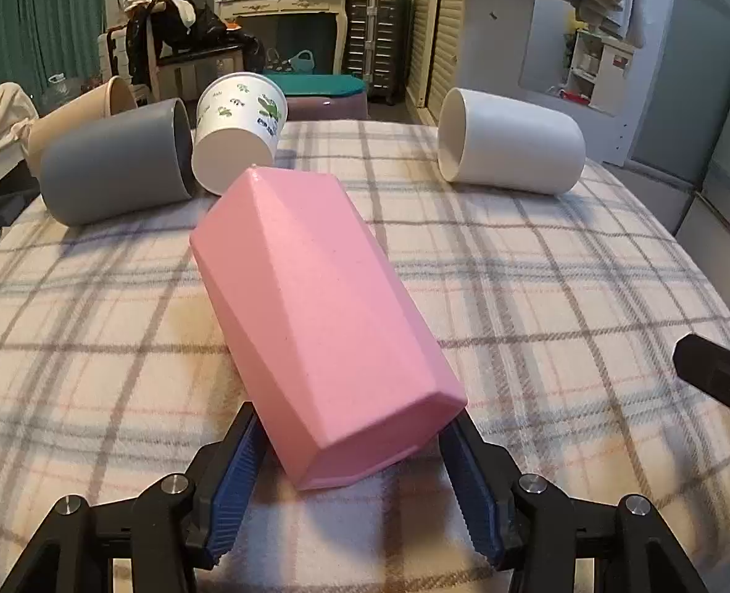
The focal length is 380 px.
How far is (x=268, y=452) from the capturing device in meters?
0.12

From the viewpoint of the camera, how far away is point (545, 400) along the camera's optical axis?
0.14 meters

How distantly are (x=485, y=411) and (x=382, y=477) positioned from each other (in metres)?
0.05

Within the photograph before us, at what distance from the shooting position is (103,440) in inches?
4.41

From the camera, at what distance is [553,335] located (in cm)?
16.7

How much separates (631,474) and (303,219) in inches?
6.28

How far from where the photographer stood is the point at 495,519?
0.07 meters

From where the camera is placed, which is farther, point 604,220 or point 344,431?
point 604,220

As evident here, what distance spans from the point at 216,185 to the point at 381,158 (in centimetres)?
13.2

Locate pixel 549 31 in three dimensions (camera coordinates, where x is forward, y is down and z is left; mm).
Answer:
(2197, -2106, -1469)

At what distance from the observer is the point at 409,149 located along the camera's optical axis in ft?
1.02

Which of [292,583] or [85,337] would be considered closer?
[292,583]

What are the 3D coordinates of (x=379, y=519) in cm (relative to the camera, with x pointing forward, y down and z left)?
(10.5, 7.0, -0.5)

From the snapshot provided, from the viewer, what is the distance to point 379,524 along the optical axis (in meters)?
0.10

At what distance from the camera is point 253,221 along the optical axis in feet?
0.36

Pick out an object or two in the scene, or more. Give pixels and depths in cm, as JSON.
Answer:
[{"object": "printed paper cup", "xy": [240, 136], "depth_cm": 20.6}, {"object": "plaid-covered table", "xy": [551, 287], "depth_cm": 19.3}, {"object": "pink faceted cup", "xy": [317, 312], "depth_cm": 9.4}, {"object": "white cup", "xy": [511, 149], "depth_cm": 23.2}, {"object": "grey cup", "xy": [120, 170], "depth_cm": 18.6}, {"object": "tan cup", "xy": [79, 115], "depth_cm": 21.0}]

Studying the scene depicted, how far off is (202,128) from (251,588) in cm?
24.1

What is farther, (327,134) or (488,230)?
(327,134)
